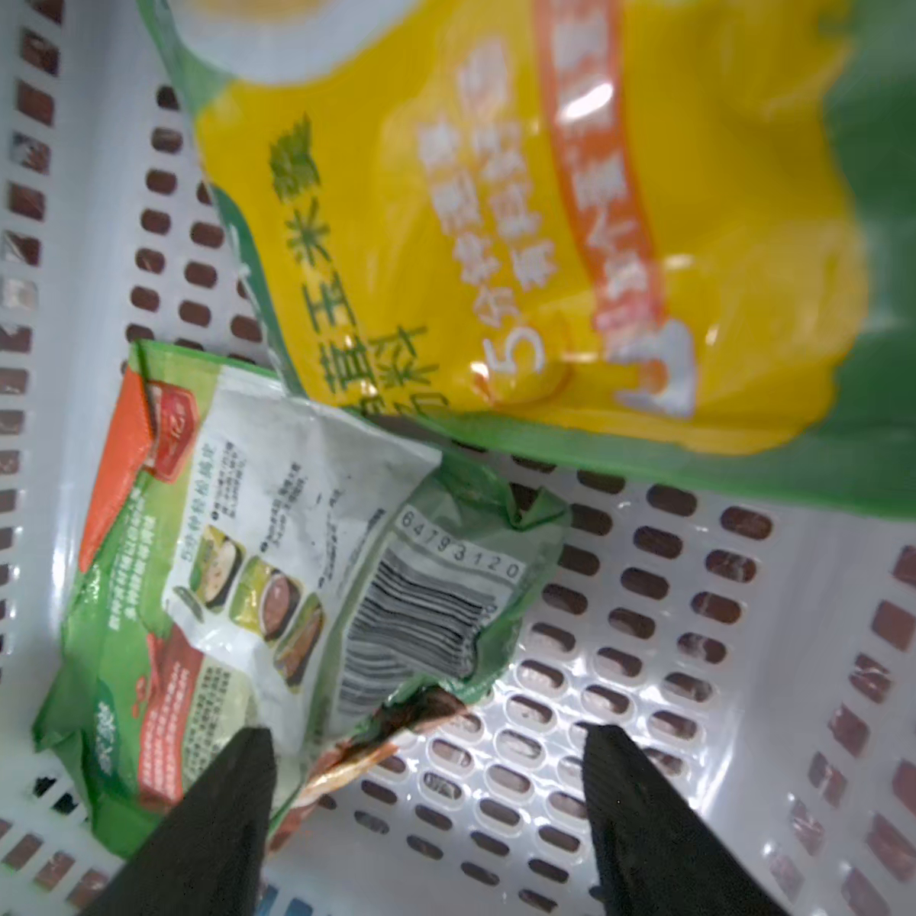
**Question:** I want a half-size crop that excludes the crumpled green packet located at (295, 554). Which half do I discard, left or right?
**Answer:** Left

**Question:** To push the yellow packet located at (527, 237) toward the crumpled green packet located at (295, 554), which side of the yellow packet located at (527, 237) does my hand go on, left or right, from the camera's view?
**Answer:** Right

